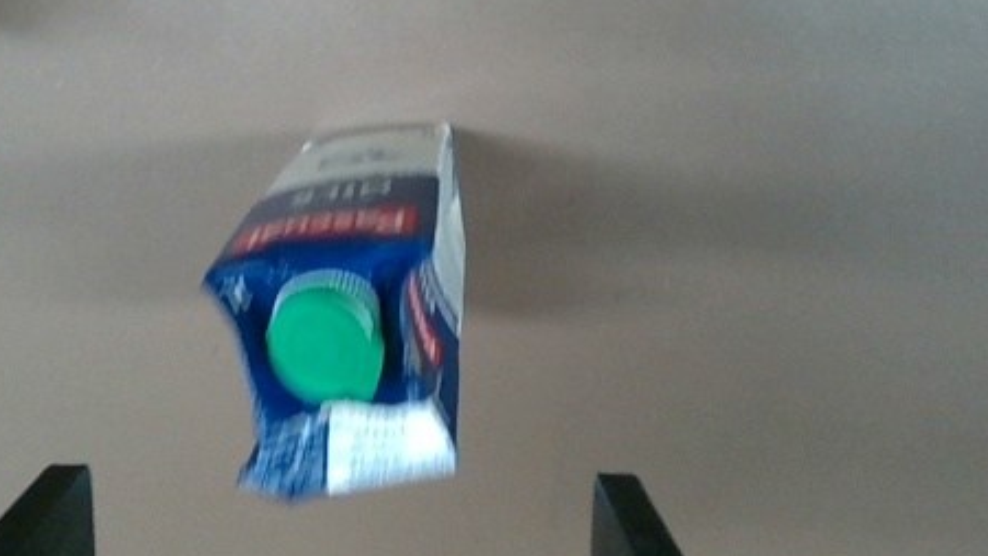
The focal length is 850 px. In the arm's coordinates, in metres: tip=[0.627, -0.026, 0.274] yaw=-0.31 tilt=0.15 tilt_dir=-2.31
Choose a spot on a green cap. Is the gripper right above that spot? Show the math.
Green cap: pixel (326, 326)
Going straight down, the gripper lands at: (376, 368)
Error right in the image ≈ -0.013 m
Error up in the image ≈ 0.012 m
Image right, in the arm's axes = (cos(yaw), sin(yaw)) = (cos(-0.31), sin(-0.31)) = (0.952, -0.305)
Image up, in the arm's axes = (-sin(yaw), cos(yaw)) = (0.305, 0.952)
Move = error right * image right + error up * image up = -0.013 * (0.952, -0.305) + 0.012 * (0.305, 0.952) = (-0.009, 0.015) m
New position = tip + move = (0.627, -0.026) + (-0.009, 0.015) = (0.618, -0.011) m
Distance to move = sqrt((-0.009)^2 + 0.015^2) = 0.017 m
Lined up (within 0.02 m)? 0.017 < 0.02, so yes
